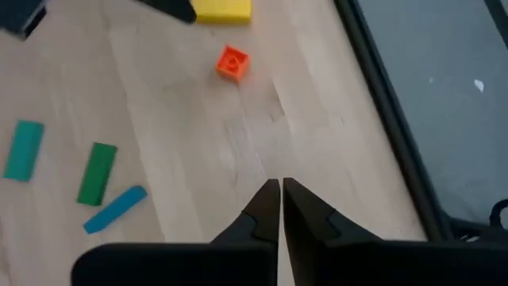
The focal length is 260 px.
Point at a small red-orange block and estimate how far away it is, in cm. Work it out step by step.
Location: (232, 61)
Endpoints: (226, 77), (239, 51)
Span in the image = sqrt((239 - 226)^2 + (77 - 51)^2) = 29 px
True span: about 3.6 cm
Depth = focal length * true span / span in the image = 260 * 3.6 / 29 = 32.3 cm
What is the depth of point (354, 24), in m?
0.322
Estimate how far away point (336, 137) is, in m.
0.322
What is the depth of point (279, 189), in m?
0.094
